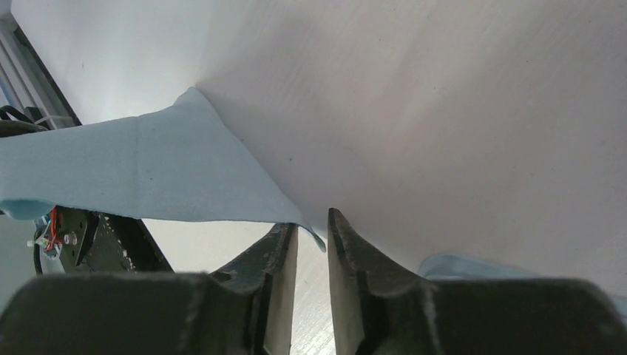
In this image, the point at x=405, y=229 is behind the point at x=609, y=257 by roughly 36 millimetres.
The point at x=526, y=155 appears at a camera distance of 107 millimetres.
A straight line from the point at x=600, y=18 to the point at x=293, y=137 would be 122 millimetres long.
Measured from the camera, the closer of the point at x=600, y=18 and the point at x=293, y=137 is the point at x=600, y=18.
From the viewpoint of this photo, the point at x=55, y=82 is 351 millimetres away.
